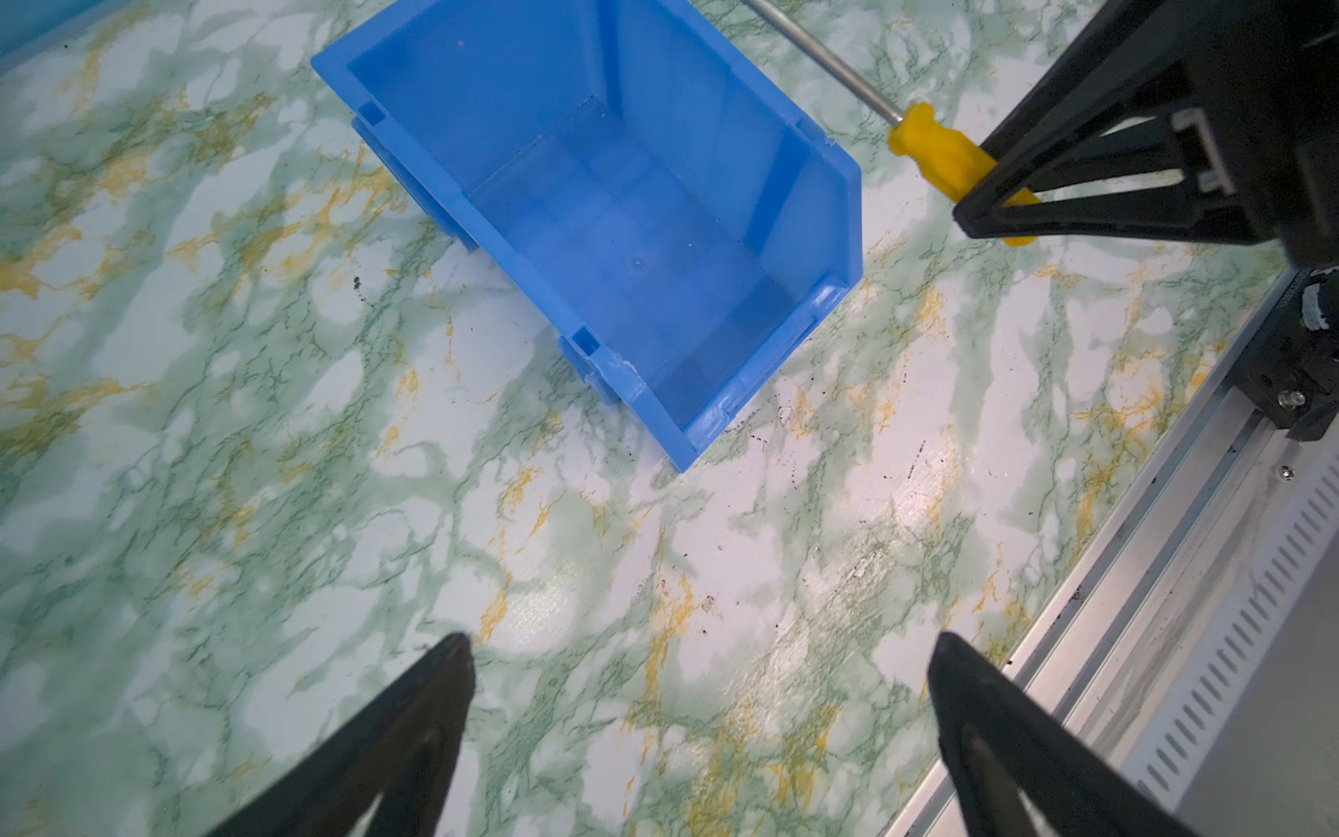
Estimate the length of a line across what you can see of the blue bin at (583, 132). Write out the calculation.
Actual size: about 14.9 cm
Edge pixels: (499, 264), (719, 34)
Size in pixels = sqrt((719 - 499)^2 + (264 - 34)^2) = 318 px
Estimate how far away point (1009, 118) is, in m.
0.17
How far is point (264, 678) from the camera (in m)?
0.26
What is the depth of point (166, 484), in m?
0.27
